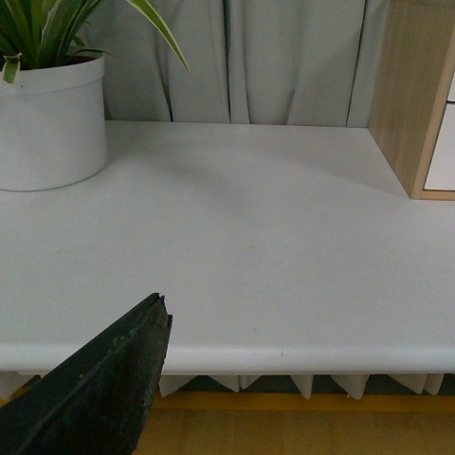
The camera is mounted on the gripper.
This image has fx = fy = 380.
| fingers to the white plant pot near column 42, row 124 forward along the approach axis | 0.325 m |
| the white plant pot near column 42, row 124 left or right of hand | left |
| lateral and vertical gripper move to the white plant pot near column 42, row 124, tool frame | left 0.266 m, then down 0.033 m |
